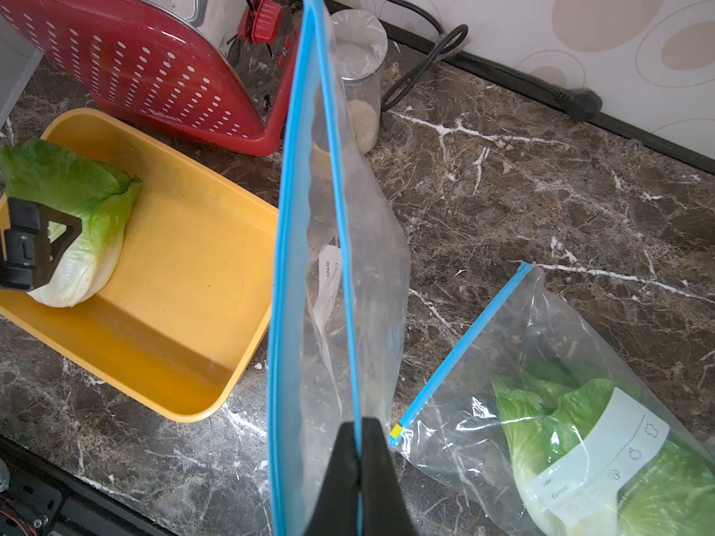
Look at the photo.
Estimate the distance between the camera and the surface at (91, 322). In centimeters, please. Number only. 39.1
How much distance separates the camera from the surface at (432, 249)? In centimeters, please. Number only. 41.5
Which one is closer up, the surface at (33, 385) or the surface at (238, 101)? surface at (238, 101)
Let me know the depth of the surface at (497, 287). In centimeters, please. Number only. 40.8
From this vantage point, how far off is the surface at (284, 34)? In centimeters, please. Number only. 37.0
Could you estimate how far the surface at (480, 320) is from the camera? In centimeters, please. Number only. 36.0
